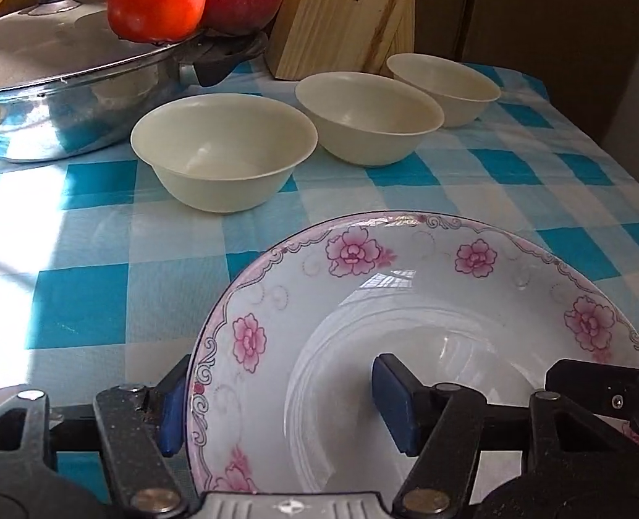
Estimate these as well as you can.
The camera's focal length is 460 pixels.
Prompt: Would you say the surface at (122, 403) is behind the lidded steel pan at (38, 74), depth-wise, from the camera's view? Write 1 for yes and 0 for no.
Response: 0

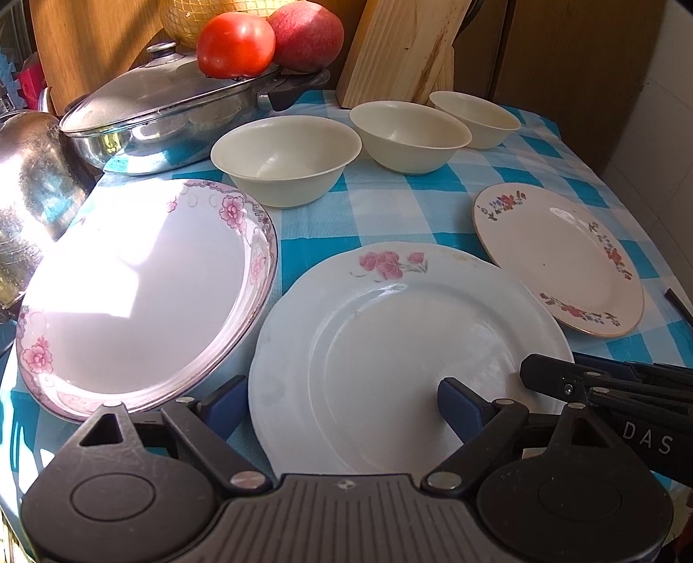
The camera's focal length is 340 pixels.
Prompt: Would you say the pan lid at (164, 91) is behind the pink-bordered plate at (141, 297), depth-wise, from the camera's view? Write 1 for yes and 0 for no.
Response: 1

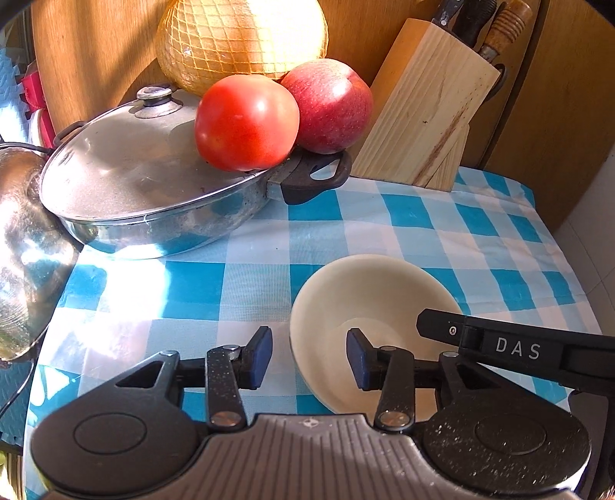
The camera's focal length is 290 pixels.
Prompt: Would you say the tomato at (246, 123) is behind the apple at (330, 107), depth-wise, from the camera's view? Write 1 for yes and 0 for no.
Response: 0

